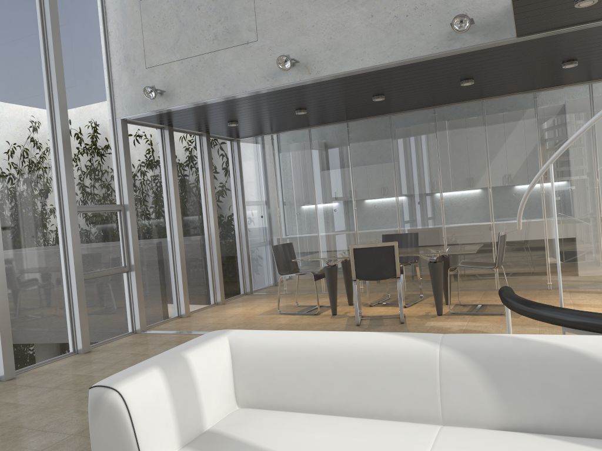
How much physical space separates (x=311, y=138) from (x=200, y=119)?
6.88 ft

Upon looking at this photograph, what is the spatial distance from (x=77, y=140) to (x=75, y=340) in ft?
7.41

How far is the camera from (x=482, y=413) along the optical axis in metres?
2.13

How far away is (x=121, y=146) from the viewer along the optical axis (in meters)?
6.47

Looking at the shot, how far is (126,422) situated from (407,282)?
248 inches

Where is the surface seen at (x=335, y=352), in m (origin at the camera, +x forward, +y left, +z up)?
(2.44, -0.16, -0.59)

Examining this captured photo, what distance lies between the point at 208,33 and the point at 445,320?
415cm

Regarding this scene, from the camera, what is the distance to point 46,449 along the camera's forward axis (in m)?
3.22

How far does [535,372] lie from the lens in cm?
207

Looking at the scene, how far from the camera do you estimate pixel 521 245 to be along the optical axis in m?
7.20

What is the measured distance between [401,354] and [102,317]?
4.74 metres

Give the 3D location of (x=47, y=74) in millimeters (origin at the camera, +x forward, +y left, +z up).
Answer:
(5652, 2744, 1635)

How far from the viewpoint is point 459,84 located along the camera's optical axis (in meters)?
6.25

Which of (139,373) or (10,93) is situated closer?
(139,373)

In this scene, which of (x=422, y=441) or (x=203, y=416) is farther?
(x=203, y=416)

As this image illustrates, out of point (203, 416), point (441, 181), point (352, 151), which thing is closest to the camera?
point (203, 416)

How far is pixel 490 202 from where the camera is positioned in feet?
24.1

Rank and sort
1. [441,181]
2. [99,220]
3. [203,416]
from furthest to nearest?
[441,181]
[99,220]
[203,416]

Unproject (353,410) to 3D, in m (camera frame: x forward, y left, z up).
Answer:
(2.37, -0.24, -0.84)

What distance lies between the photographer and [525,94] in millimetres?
7051

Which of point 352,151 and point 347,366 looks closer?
point 347,366

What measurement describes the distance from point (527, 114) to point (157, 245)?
532 cm

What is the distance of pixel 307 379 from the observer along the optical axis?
8.09 ft
